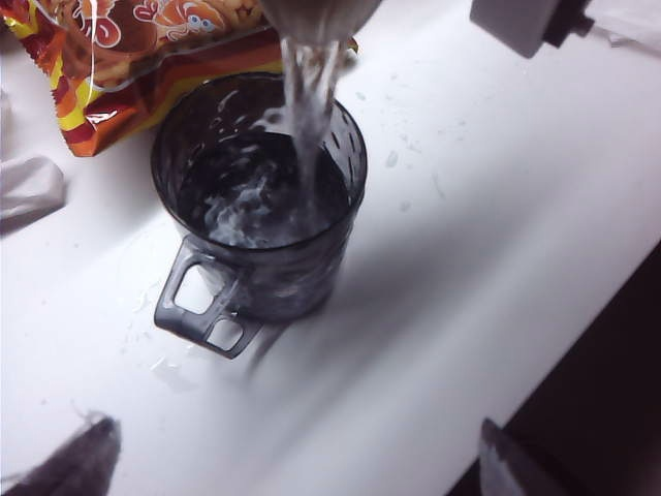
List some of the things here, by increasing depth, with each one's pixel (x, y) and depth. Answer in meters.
dark transparent plastic mug: [252, 288]; 0.182 m
orange snack bag: [115, 68]; 0.221 m
white tissue: [35, 184]; 0.247 m
white tissue: [5, 107]; 0.273 m

